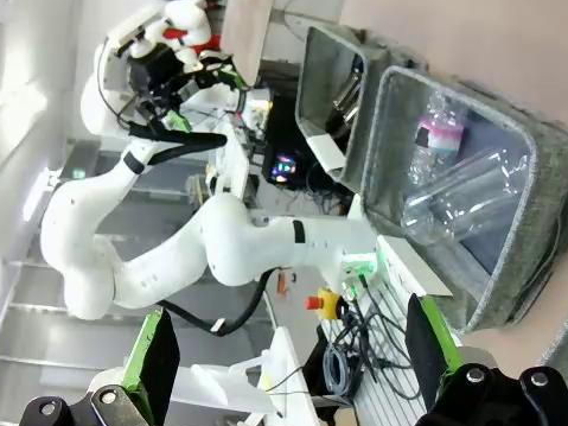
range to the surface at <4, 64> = 295.8 cm
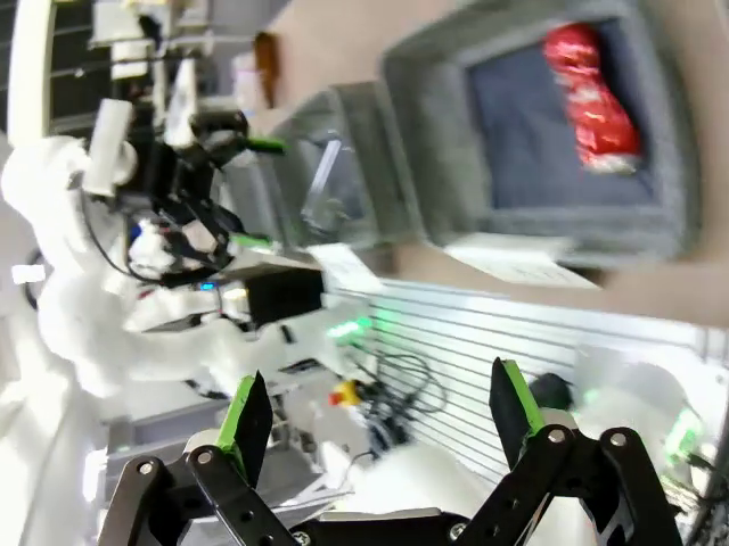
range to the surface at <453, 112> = 43.7 cm
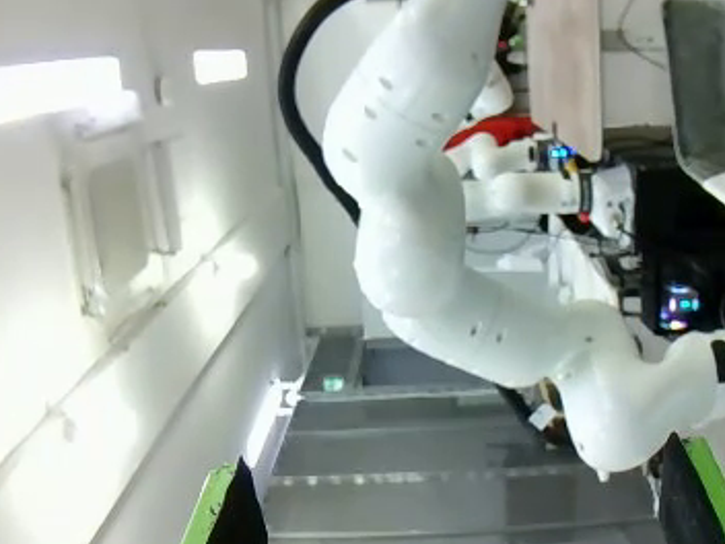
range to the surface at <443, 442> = 501.4 cm
